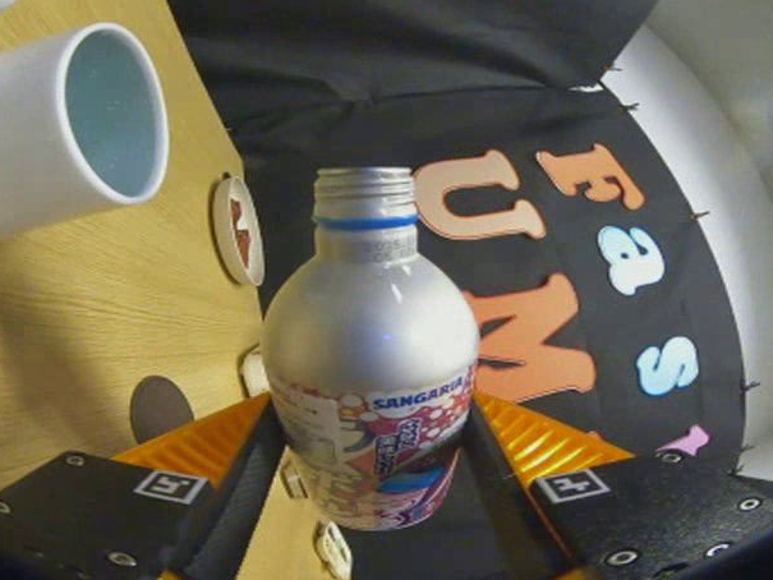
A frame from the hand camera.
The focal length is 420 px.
Teleop here, how wide is the silver bottle so I can set the jaws? Tell me briefly. Answer: In reality, the silver bottle is 0.058m wide.
